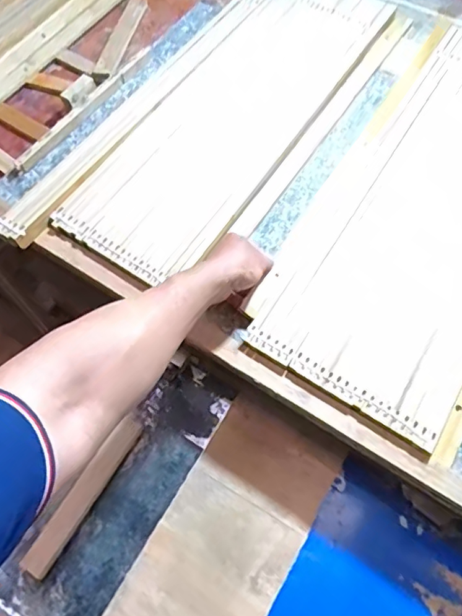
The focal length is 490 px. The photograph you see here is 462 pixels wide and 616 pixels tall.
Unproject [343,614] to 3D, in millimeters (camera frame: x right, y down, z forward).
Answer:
(132, 360, 590)

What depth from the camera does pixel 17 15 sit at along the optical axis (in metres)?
0.899

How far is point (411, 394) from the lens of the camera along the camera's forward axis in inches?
22.45

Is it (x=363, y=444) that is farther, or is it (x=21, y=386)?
(x=363, y=444)

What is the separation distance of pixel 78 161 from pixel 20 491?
55.4 cm

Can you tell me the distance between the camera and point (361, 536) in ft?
2.039

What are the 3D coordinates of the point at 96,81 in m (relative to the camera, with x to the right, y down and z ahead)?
(-0.225, -0.380, 0.820)

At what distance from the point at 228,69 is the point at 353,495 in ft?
2.278

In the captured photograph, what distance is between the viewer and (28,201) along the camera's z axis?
2.262ft

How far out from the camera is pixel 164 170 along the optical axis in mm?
725

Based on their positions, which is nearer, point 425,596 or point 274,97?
point 425,596

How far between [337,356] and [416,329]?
105 millimetres

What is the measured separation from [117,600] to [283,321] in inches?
15.07

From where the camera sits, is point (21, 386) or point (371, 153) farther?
point (371, 153)

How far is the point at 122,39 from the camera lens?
2.981 ft

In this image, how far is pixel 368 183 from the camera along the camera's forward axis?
704 mm

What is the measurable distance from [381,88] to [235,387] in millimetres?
565

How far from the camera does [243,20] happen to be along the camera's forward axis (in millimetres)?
879

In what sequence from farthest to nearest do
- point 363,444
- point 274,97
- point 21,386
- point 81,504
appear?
point 274,97 → point 81,504 → point 363,444 → point 21,386

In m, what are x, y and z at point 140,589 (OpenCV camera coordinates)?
(-0.107, 0.333, 0.599)

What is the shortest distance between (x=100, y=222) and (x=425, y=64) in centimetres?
60.0

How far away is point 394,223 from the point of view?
0.671 m

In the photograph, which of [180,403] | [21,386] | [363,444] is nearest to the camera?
[21,386]
